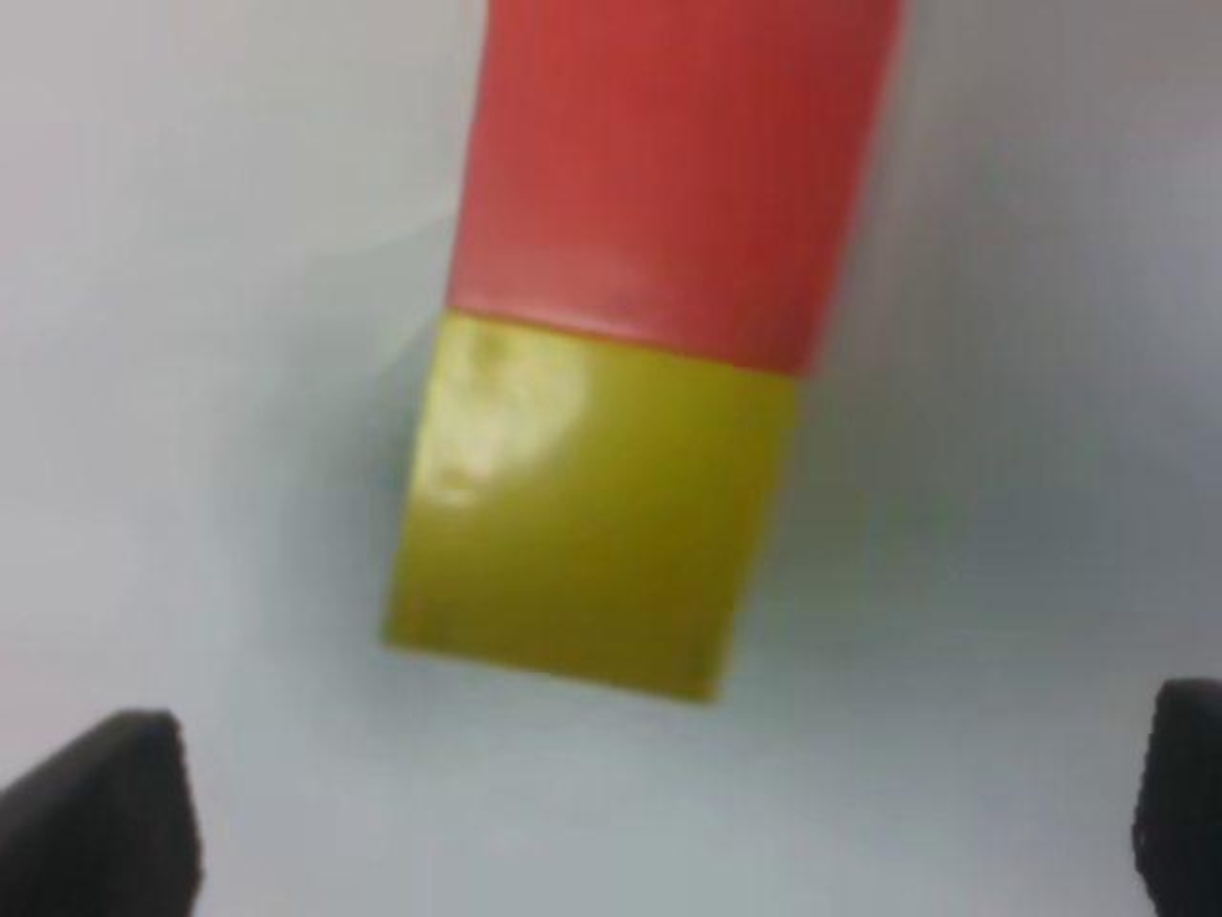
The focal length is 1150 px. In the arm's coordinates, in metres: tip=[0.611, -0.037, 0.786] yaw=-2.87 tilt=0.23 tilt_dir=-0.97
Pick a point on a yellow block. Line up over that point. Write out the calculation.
Yellow block: pixel (592, 476)
Where the gripper would land: (655, 716)
Error right in the picture: about -0.008 m
Error up in the picture: about 0.027 m
Picture right, in the arm's axes = (cos(yaw), sin(yaw)) = (cos(-2.87), sin(-2.87)) = (-0.963, -0.268)
Picture up, in the arm's axes = (-sin(yaw), cos(yaw)) = (0.268, -0.963)
Move = error right * picture right + error up * picture up = -0.008 * (-0.963, -0.268) + 0.027 * (0.268, -0.963) = (0.015, -0.024) m
Goal = tip + move = (0.611, -0.037) + (0.015, -0.024) = (0.626, -0.061) m
Length of the move = sqrt(0.015^2 + (-0.024)^2) = 0.028 m
Lined up to begin with (within 0.02 m)? 0.028 >= 0.02, so no
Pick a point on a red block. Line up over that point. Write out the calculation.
Red block: pixel (669, 148)
Where the gripper would land: (655, 716)
Error right in the picture: about 0.001 m
Error up in the picture: about 0.063 m
Picture right, in the arm's axes = (cos(yaw), sin(yaw)) = (cos(-2.87), sin(-2.87)) = (-0.963, -0.268)
Picture up, in the arm's axes = (-sin(yaw), cos(yaw)) = (0.268, -0.963)
Move = error right * picture right + error up * picture up = 0.001 * (-0.963, -0.268) + 0.063 * (0.268, -0.963) = (0.016, -0.061) m
Goal = tip + move = (0.611, -0.037) + (0.016, -0.061) = (0.627, -0.098) m
Length of the move = sqrt(0.016^2 + (-0.061)^2) = 0.063 m
Lined up to begin with (within 0.02 m)? 0.063 >= 0.02, so no
